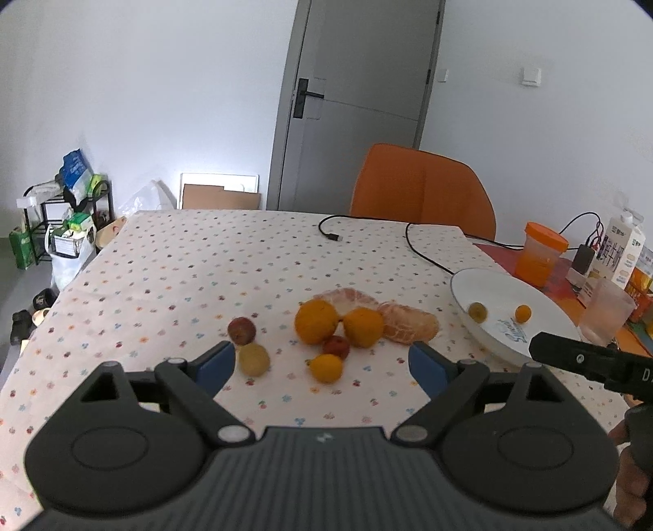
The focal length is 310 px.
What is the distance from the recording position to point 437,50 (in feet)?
4.582

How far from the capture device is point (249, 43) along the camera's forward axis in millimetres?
1248

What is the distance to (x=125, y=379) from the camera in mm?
74

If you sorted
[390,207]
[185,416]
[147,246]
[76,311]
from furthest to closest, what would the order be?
[390,207] → [147,246] → [76,311] → [185,416]

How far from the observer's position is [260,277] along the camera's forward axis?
367 mm

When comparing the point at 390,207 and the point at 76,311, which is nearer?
the point at 76,311

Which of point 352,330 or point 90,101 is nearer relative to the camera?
point 352,330

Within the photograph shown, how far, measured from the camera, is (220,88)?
53.13 inches

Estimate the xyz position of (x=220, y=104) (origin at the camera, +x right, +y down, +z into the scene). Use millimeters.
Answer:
(-566, -913, 1397)

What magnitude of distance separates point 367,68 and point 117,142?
1498 millimetres

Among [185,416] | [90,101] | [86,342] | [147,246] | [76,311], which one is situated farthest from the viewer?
[90,101]

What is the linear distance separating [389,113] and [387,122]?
58 millimetres

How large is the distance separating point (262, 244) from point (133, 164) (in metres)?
1.530

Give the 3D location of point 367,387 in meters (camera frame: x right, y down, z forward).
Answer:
(0.036, 0.096, 0.244)

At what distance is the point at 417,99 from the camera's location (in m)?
1.575

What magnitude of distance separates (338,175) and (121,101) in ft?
4.538

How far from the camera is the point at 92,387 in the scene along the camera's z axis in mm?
67

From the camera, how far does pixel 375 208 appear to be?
0.756 meters

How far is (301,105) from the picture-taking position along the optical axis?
148.6 cm

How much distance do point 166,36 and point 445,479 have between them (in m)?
1.909

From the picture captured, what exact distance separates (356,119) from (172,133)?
3.438ft

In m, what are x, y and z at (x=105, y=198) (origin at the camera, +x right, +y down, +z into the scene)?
(-1.309, -0.450, 1.435)
